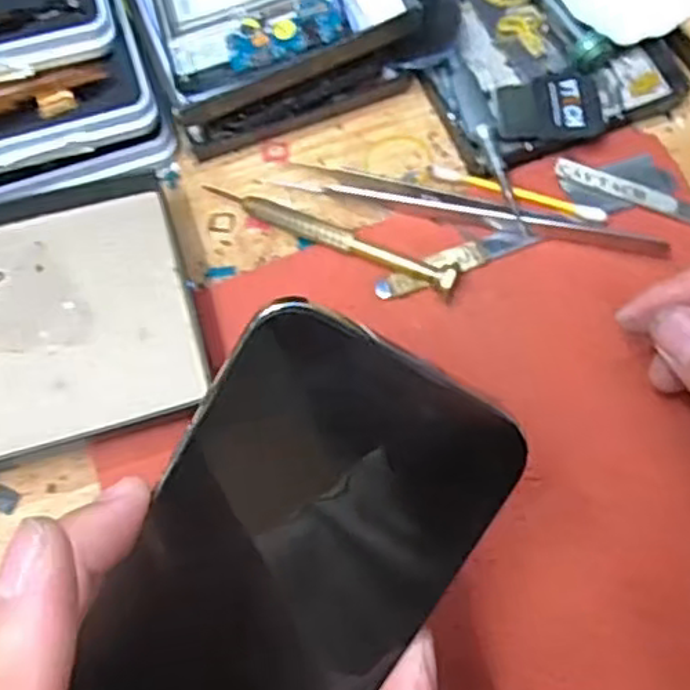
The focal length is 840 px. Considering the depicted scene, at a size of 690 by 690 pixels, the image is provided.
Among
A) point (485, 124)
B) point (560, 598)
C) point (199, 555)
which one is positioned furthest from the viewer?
point (485, 124)

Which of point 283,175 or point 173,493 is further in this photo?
point 283,175

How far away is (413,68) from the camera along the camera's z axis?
34.8 centimetres

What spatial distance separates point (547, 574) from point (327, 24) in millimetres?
212

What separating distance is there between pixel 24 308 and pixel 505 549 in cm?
19.4

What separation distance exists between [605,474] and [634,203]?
111 mm

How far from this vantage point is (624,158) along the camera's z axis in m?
0.343

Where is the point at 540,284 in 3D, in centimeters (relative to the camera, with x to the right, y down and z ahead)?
(7.5, -2.4, 32.5)

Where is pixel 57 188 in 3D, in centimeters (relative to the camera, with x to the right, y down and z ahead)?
(-12.1, -6.6, 34.0)

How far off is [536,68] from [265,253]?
0.474ft

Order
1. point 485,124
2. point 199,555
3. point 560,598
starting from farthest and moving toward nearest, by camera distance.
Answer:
point 485,124
point 560,598
point 199,555

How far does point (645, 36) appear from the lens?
0.352 m

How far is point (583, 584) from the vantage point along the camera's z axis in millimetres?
285

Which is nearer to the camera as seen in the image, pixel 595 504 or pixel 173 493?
pixel 173 493

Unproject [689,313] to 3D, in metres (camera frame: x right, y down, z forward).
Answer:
(0.108, -0.010, 0.269)

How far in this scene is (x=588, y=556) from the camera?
0.287 meters

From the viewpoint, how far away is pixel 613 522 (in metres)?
0.289

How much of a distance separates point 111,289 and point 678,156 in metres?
0.238

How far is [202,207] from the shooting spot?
345 millimetres

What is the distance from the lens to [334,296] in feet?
1.063

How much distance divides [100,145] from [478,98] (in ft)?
0.509

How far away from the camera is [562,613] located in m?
0.283

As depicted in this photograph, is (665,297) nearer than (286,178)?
Yes
